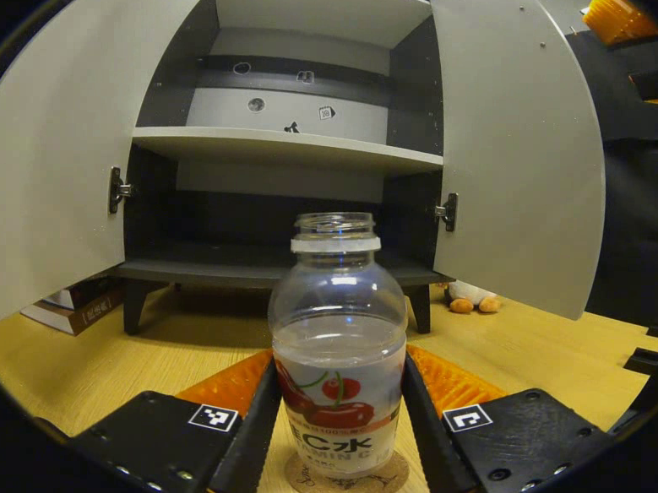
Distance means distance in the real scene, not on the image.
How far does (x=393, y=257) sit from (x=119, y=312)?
521mm

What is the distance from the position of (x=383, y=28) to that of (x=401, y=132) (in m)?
0.343

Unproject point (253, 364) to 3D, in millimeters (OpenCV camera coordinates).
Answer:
(-39, 69, 124)

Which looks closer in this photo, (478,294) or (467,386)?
(467,386)

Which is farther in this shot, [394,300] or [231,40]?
[231,40]

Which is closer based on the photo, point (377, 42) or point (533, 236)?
point (533, 236)

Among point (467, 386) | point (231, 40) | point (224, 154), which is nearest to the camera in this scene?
point (467, 386)

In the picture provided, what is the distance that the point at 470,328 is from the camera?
43.8 centimetres

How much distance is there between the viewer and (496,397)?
3.00 inches

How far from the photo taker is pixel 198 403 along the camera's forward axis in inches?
3.01

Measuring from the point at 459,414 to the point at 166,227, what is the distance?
57.4 cm

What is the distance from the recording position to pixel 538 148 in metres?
0.207

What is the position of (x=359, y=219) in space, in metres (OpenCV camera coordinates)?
(0.012, -0.012, 0.107)

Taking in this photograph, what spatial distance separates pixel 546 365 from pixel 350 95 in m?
0.754

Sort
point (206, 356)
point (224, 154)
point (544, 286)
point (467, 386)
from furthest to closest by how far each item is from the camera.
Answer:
point (224, 154), point (206, 356), point (544, 286), point (467, 386)

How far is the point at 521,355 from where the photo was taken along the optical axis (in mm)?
320

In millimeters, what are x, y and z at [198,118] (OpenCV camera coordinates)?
(-307, -325, 502)

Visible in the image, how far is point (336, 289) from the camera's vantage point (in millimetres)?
102

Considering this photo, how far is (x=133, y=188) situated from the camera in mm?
265

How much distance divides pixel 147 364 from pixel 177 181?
422 mm

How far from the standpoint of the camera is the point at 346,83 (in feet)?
1.819

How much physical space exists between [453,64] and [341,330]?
18.78 inches

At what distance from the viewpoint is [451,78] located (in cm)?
32.8
